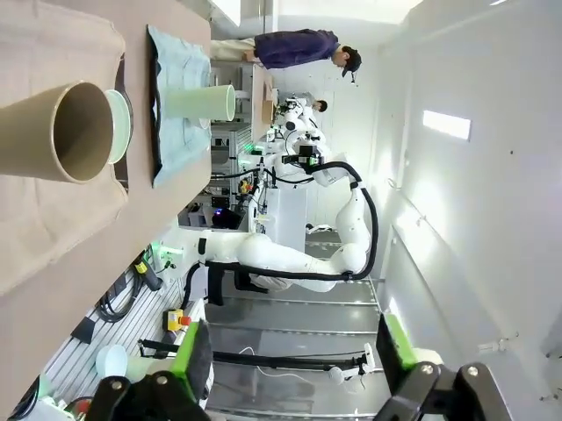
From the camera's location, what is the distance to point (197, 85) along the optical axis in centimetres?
90.9

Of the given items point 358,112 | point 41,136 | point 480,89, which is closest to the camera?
point 41,136

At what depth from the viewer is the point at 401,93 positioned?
4252 mm

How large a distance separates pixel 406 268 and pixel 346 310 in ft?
3.779

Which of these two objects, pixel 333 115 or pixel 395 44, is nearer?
pixel 395 44

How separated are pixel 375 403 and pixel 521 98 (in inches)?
131.05

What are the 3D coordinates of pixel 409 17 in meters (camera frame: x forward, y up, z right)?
(3.529, 2.743, 1.789)

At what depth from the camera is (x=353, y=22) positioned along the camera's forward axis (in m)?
3.843

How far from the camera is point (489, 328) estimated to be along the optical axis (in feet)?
6.278

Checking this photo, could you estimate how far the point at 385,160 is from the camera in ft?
16.492

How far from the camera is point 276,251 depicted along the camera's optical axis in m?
1.017

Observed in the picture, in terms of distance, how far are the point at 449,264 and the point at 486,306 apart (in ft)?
2.506

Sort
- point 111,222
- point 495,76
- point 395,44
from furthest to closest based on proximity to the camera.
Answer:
point 395,44 → point 495,76 → point 111,222

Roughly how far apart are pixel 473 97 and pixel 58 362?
308.4cm

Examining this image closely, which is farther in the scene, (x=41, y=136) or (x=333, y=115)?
(x=333, y=115)

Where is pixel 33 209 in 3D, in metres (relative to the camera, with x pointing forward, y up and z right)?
(0.323, 0.009, -0.317)

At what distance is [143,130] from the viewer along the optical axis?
62.5 cm

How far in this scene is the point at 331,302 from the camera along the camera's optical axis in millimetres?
4639

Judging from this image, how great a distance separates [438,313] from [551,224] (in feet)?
5.633

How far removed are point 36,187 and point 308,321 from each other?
4.312 meters

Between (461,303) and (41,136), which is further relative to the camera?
(461,303)

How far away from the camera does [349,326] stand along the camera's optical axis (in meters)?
4.211

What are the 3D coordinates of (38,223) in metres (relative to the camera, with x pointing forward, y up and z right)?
(0.327, -0.010, -0.312)
